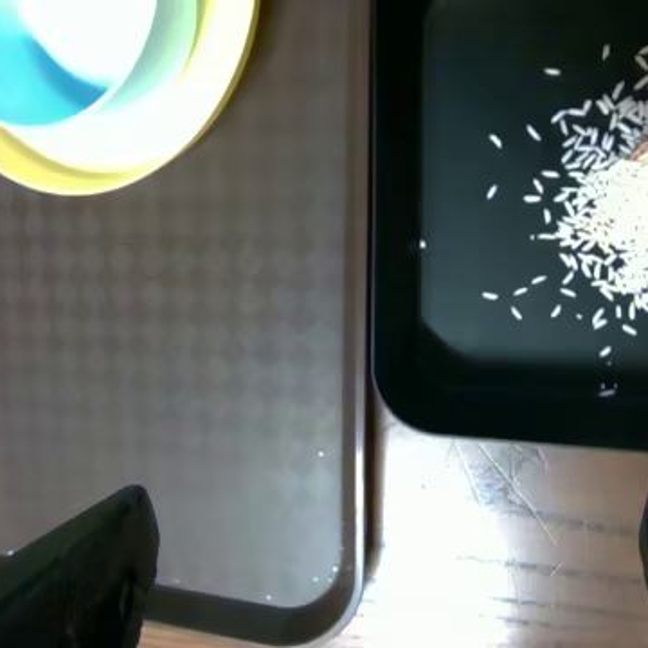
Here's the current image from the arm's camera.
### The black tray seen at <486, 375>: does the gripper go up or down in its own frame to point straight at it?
It's down in the gripper's frame.

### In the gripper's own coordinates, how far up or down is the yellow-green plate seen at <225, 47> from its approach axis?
The gripper should go 2.9 inches up.

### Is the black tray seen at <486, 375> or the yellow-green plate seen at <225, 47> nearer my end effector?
The nearer one: the black tray.

